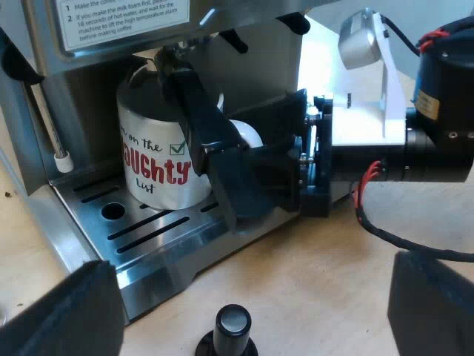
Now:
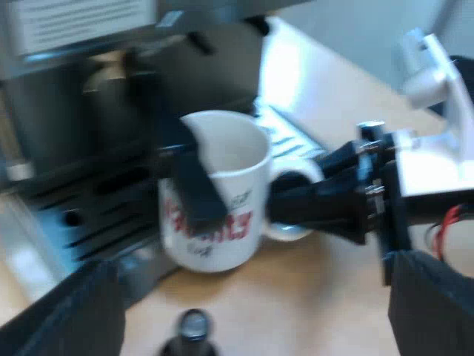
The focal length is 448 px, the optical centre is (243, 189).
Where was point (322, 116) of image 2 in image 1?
hidden
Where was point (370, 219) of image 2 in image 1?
moved
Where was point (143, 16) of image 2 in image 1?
[180, 13]
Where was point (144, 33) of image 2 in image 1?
[181, 30]
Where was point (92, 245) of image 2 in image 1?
[130, 237]
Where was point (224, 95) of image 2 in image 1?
[263, 92]
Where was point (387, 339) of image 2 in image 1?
hidden
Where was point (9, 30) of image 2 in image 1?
[51, 28]
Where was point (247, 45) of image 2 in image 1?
[287, 42]
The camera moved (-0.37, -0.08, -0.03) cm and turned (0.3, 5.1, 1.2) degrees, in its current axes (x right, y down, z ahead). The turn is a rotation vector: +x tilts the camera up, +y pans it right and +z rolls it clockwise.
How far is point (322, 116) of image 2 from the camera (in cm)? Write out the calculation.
Same point in image 1: hidden, so can't triangulate
Depth: about 62.4 cm
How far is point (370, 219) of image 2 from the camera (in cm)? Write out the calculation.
Same point in image 1: it moved, so can't triangulate
Depth: about 29.5 cm
